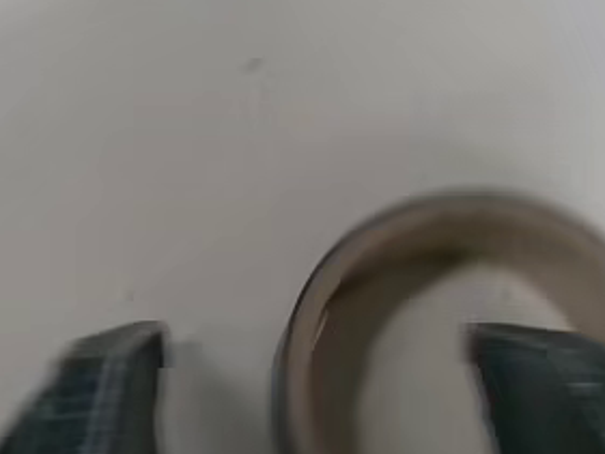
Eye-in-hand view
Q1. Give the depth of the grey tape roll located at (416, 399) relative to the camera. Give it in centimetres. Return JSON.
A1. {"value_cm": 11.6}

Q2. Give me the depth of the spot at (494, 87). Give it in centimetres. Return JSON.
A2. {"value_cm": 13.2}

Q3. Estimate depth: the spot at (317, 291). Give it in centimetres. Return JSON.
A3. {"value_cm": 11.5}

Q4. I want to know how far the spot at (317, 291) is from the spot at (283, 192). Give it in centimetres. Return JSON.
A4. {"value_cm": 1.6}

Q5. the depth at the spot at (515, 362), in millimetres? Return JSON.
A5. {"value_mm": 100}

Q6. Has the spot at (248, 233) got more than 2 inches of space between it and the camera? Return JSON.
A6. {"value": true}

